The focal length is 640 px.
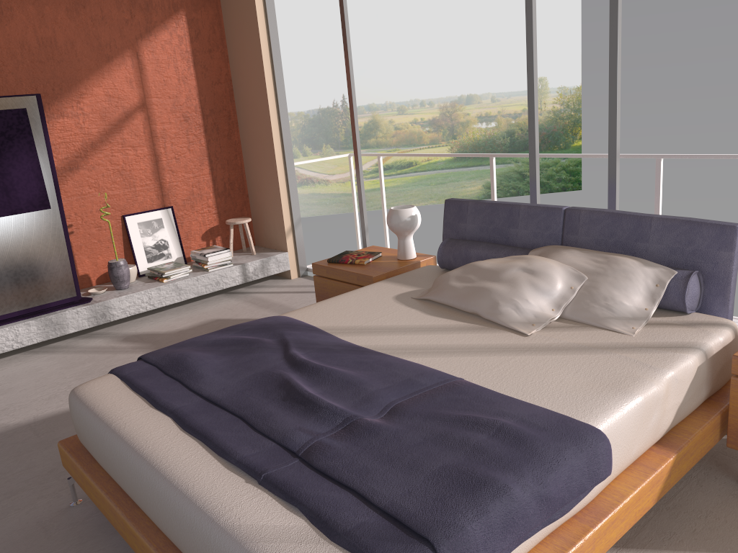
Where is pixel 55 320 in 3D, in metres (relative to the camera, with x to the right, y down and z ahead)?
(-2.33, 0.33, 4.76)

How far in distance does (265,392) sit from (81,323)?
3.12 m

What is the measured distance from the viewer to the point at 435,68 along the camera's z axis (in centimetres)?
2182

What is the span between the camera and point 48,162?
186 inches

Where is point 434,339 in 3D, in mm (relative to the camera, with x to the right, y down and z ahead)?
(287, 274, 2777)

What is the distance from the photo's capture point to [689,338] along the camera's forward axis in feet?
8.32

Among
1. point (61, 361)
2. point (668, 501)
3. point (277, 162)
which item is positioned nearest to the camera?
point (668, 501)

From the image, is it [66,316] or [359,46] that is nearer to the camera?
[66,316]

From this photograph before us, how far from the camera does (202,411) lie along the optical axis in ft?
7.50

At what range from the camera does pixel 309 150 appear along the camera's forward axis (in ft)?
73.6

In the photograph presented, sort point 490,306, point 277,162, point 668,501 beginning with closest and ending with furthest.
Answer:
point 668,501, point 490,306, point 277,162

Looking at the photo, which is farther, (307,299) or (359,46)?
(359,46)

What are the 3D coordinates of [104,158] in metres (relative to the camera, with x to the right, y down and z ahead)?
(-2.23, -1.00, 5.38)

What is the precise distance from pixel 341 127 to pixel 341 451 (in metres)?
21.1

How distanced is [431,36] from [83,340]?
19181mm

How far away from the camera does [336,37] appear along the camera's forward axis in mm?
21454

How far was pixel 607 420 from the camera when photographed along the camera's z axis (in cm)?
203

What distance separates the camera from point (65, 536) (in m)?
2.60

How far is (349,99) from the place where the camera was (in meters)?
5.06

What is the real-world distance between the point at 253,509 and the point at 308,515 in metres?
0.16

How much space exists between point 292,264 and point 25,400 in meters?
2.71

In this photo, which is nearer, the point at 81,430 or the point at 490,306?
the point at 81,430

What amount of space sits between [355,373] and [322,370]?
13 centimetres
